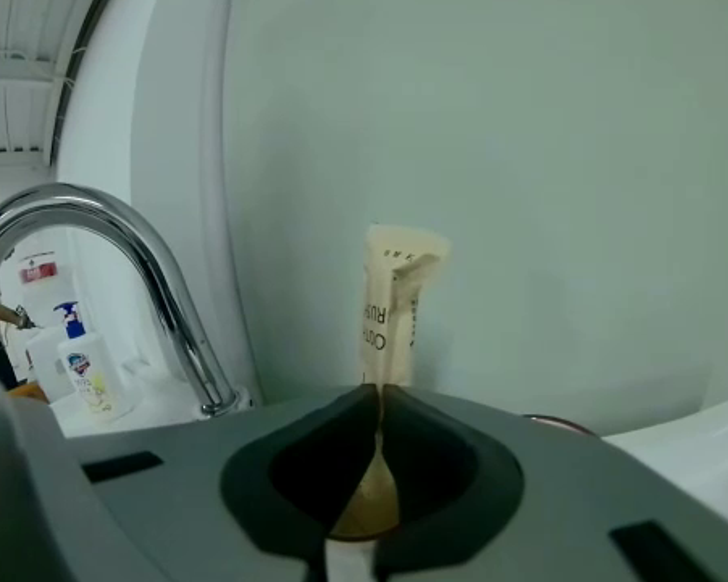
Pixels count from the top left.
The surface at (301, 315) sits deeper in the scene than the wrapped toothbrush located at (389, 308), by 261 mm.
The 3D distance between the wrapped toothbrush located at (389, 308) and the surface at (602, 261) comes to 258 mm.
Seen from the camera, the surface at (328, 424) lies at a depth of 82 mm.
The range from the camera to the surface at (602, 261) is 192 mm.
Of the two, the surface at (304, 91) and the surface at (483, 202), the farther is the surface at (304, 91).
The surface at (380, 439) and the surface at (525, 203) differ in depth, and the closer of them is the surface at (380, 439).
